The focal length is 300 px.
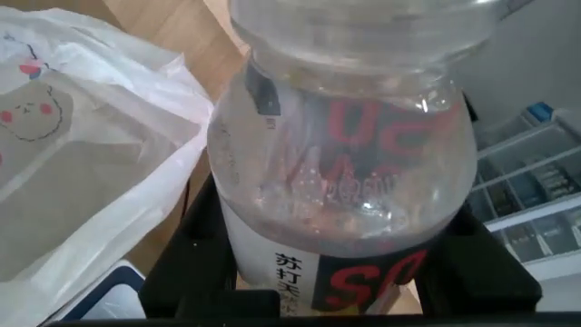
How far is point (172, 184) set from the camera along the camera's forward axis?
296mm

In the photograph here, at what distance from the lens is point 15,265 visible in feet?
0.888

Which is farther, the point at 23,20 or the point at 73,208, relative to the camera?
the point at 73,208

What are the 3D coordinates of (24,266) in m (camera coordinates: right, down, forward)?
(-0.249, 0.101, 0.274)

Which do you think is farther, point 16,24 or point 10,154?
point 10,154

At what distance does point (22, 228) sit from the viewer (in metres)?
0.285

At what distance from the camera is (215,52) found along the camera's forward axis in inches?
17.23

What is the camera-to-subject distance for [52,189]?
313mm

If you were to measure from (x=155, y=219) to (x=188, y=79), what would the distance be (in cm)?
14.8

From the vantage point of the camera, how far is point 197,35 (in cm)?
43.5

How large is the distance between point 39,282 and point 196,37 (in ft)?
1.160

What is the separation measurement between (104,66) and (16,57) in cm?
6.2

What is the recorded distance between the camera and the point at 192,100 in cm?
31.1

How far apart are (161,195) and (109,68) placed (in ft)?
0.424

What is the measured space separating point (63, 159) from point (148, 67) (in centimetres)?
15.3

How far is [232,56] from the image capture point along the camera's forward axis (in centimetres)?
43.3

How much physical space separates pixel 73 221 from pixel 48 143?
0.093 m

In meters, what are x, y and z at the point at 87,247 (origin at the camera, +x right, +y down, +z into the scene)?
(-0.169, 0.074, 0.243)

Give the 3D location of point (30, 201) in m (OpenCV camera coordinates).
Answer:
(-0.264, 0.043, 0.296)

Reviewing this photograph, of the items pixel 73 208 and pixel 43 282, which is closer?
pixel 43 282

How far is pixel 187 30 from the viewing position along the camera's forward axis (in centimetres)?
43.6
